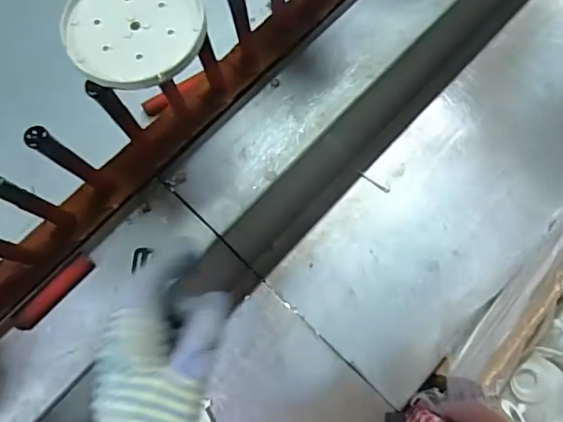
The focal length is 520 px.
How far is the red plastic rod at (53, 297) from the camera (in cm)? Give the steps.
Opposite edges: (16, 328), (90, 258)
True size ≈ 10.5 cm
Apparent size = √((90 − 16)² + (328 − 258)²) = 102 px
Distance from the camera = focal length × true size ÷ apparent size = 520 × 10.5 ÷ 102 = 53.5 cm
